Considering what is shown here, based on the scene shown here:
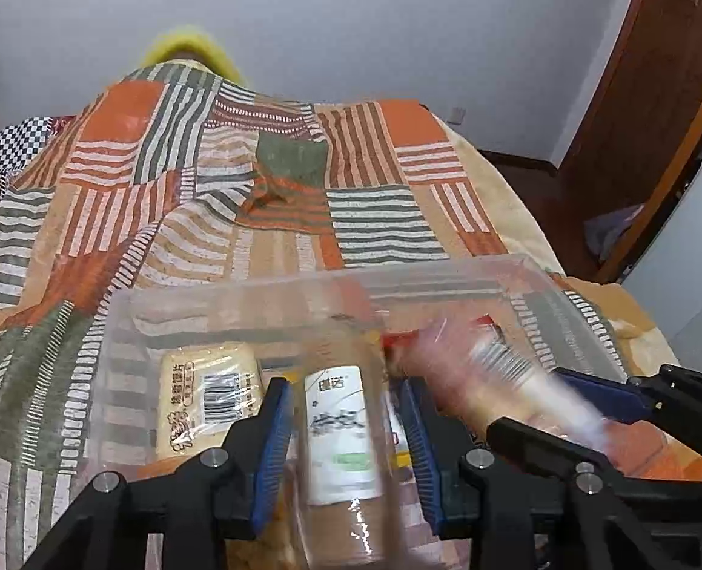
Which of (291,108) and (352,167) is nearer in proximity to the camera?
(352,167)

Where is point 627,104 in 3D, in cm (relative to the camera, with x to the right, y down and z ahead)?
(148.3, -98.7, 141.6)

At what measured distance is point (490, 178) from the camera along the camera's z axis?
1.818 feet

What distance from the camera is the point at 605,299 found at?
346mm

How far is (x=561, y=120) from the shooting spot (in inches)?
72.36

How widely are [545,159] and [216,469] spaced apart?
2.52 meters

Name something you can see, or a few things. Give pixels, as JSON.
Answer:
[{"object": "clear plastic bin", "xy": [545, 290]}]

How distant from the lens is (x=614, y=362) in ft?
0.84

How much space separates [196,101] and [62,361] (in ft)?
1.74

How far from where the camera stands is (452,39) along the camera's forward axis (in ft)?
4.40

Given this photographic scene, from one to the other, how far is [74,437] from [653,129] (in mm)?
2220

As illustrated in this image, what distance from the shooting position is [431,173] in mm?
549

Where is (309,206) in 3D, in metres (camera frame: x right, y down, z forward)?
(-0.053, -0.101, 0.471)

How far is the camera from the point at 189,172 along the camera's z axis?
427mm

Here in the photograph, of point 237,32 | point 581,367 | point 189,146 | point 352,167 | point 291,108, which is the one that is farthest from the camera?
point 237,32

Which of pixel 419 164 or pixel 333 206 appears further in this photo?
pixel 419 164

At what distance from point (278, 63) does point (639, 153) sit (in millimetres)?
1793

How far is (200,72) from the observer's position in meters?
0.61
